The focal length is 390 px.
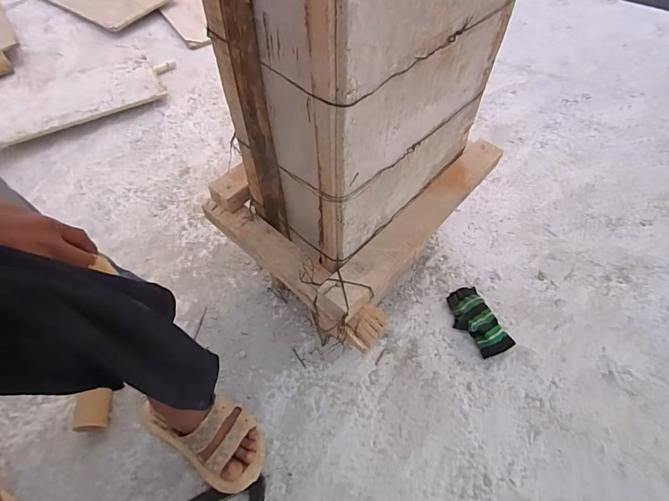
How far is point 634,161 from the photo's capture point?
116.9cm

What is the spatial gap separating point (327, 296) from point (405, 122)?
0.818 ft

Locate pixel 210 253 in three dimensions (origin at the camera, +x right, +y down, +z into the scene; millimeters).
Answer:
(-321, 7, 1014)

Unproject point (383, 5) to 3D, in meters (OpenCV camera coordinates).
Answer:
(0.041, -0.202, 0.324)

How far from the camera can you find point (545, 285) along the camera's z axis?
913mm

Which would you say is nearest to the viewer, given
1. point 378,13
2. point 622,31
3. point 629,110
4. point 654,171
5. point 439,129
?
point 378,13

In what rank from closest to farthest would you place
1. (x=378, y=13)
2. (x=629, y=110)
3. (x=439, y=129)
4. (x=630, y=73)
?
(x=378, y=13) < (x=439, y=129) < (x=629, y=110) < (x=630, y=73)

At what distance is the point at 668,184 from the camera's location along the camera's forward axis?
1.104 metres

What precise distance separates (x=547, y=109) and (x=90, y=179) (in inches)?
59.21

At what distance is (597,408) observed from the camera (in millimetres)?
756

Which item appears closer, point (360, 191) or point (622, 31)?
point (360, 191)

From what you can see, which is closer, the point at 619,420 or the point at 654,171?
the point at 619,420

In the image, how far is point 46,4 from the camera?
215.4cm

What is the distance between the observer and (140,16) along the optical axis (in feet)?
6.289

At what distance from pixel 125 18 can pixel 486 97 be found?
69.81 inches

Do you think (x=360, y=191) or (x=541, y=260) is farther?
(x=541, y=260)

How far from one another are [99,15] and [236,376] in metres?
2.102

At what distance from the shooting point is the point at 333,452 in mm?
719

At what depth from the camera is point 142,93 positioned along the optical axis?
142.0 centimetres

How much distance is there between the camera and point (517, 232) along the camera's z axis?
3.317ft

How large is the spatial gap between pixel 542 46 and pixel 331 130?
163.6 centimetres

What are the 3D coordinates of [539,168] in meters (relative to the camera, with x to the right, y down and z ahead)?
(0.601, -0.242, 1.155)

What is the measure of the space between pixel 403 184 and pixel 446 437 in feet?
1.568
